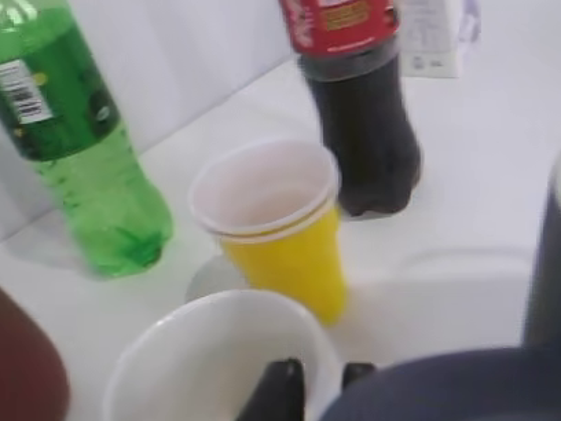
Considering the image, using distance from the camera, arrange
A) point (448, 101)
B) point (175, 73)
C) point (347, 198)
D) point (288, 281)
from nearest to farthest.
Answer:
1. point (288, 281)
2. point (347, 198)
3. point (448, 101)
4. point (175, 73)

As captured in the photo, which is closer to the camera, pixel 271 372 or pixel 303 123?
pixel 271 372

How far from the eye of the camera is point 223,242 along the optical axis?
310 millimetres

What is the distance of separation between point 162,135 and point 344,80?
235 millimetres

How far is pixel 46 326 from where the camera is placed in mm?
409

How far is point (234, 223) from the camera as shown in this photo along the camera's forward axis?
0.340 meters

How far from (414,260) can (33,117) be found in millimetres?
214

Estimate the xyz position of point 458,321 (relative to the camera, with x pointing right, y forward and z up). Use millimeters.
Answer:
(88, 330, -55)

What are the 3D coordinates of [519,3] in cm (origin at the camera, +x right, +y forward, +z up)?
(20.1, 57.3, 17.4)

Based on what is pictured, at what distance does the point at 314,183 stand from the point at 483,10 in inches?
13.03

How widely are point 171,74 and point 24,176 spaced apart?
5.33 inches

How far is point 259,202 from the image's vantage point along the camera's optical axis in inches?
13.87

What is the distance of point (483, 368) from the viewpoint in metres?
0.079

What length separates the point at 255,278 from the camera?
324mm

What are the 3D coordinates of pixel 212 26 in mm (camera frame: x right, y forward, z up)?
(-54, 551, 147)

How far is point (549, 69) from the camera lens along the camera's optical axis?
0.484m

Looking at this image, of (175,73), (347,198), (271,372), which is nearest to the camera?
(271,372)

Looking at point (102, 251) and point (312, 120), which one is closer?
point (102, 251)

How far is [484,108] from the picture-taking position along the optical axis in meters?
0.469

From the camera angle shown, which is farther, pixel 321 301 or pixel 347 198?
pixel 347 198

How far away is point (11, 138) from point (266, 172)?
13.8 cm

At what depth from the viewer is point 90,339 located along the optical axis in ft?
1.278

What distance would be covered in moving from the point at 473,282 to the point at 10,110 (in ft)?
0.828
